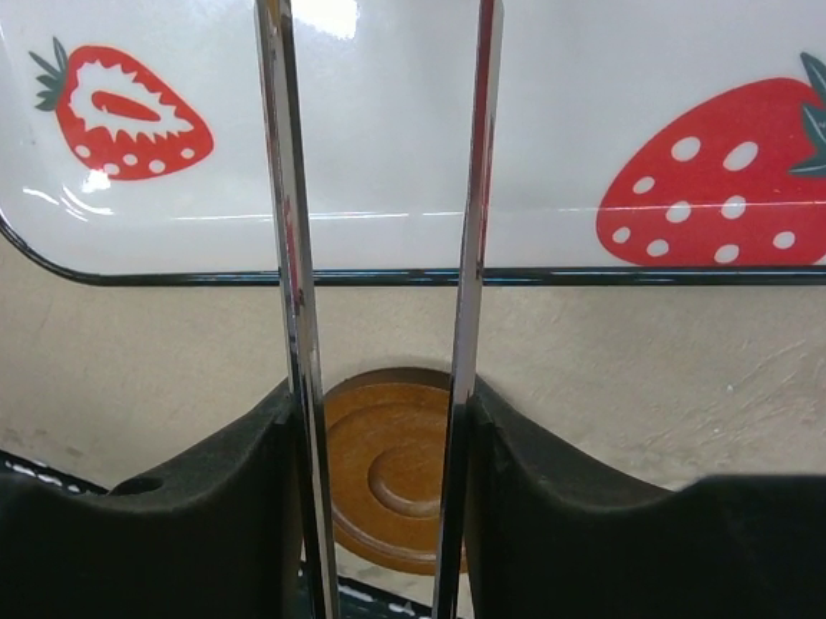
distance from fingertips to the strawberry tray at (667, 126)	0.118 m.
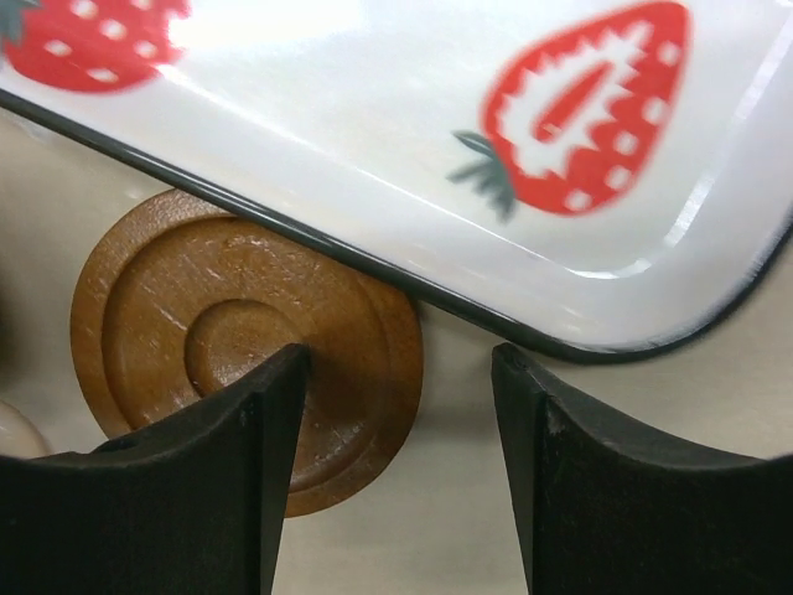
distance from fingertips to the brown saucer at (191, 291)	0.064 m.
